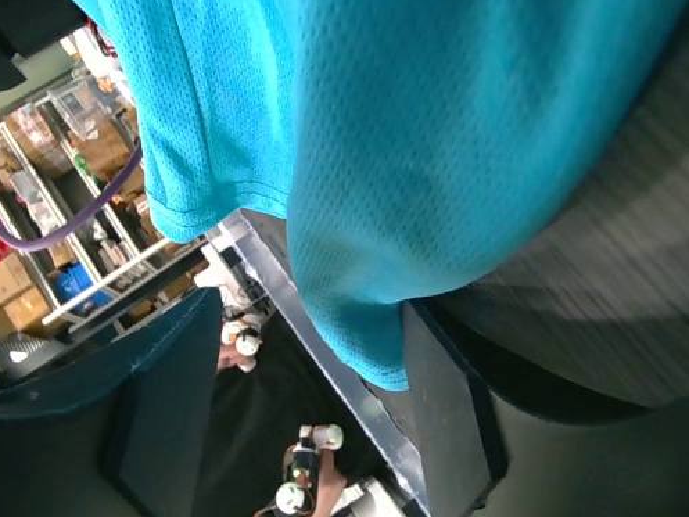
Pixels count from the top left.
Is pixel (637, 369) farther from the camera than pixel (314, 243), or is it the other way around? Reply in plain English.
Farther: pixel (314, 243)
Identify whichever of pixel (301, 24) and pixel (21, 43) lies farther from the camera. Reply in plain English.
Pixel (21, 43) is further away.
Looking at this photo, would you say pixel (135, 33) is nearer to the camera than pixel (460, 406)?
nope
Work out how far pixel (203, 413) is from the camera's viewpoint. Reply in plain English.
Somewhere near 123 millimeters.
